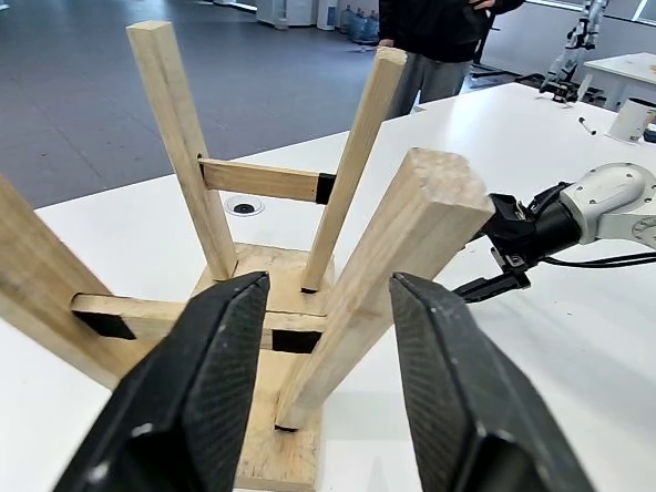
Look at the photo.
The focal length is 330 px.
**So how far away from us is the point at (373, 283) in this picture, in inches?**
It's roughly 4.6 in from the lens.

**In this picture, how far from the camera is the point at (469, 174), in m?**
Estimated at 0.109 m.

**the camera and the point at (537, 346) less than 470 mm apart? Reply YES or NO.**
YES

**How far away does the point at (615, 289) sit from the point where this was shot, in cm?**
42.0 cm, roughly.

